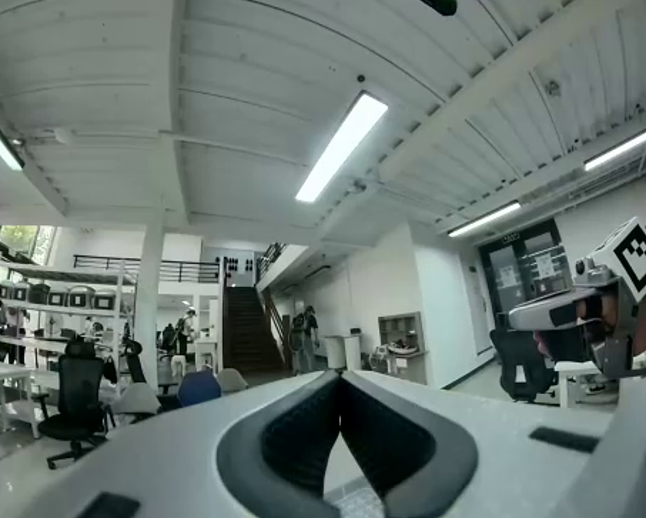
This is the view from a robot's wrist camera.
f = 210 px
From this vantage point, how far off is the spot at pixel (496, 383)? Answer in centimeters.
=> 238.0
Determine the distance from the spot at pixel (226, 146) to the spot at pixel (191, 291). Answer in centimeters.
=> 621.2
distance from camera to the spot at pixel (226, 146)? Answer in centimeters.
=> 148.7
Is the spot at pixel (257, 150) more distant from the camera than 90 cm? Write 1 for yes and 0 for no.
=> 1
